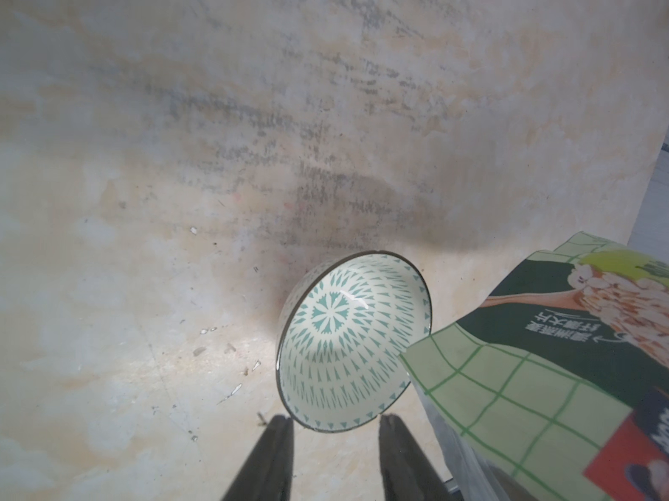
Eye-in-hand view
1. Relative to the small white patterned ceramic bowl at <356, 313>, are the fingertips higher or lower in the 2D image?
In the 2D image, the fingertips appear lower than the small white patterned ceramic bowl at <356, 313>.
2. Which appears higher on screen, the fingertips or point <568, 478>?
In the image, the fingertips appear higher than point <568, 478>.
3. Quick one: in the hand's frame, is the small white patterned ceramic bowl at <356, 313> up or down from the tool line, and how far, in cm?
You'd move 5.4 centimeters down.
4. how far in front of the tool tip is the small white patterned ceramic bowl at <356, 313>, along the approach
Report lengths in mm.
127 millimeters along the approach axis.
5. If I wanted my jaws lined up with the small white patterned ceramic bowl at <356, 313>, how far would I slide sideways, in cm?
I'd say 2.5 centimeters right.
